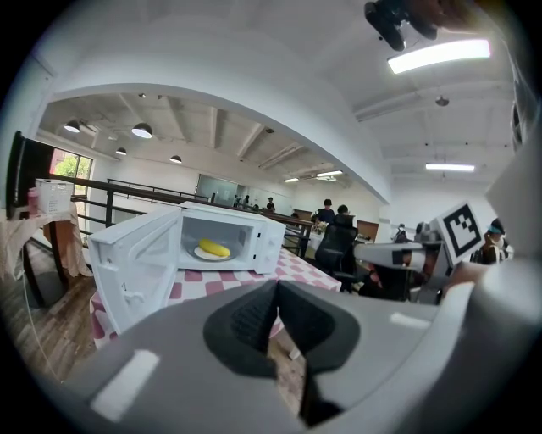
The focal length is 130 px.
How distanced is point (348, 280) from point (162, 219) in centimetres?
138.0

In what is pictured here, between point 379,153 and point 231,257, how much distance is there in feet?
14.45

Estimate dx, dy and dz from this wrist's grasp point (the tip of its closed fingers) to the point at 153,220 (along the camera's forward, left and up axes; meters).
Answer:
(0.072, 0.224, 0.046)

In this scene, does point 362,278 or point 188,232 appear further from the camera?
point 362,278

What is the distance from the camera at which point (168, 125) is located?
2874 mm

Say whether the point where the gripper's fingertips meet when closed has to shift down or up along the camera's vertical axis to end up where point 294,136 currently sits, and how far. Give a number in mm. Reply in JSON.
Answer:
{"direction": "up", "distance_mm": 1204}

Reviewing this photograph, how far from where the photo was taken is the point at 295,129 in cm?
152.6

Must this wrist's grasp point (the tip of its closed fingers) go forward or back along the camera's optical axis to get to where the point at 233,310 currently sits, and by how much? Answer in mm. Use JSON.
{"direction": "back", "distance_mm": 50}

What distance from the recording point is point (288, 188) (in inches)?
218.11

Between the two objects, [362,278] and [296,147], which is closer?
[362,278]

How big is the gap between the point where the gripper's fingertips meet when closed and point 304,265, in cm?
75.2

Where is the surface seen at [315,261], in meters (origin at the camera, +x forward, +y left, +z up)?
(1.607, -0.565, -0.602)

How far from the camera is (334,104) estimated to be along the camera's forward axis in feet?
5.87

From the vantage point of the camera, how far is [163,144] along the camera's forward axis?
3.52 m

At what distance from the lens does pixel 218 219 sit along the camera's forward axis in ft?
1.51

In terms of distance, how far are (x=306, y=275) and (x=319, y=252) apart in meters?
1.07

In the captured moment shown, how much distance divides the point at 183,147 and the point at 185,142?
19.7 centimetres

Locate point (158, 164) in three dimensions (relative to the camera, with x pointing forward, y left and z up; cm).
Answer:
(360.3, 422.0, 191.0)

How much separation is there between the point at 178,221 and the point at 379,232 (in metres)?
5.56

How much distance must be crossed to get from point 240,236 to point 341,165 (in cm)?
239.0

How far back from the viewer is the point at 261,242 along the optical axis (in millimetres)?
557

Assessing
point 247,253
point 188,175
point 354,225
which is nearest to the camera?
point 247,253

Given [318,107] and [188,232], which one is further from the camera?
[318,107]

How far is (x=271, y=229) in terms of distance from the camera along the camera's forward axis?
1.815 ft

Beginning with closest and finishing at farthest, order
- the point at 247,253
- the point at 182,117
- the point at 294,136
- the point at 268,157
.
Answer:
the point at 247,253 → the point at 294,136 → the point at 182,117 → the point at 268,157

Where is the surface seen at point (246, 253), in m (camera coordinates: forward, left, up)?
(0.575, 0.126, -0.174)

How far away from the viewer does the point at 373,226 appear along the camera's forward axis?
4112mm
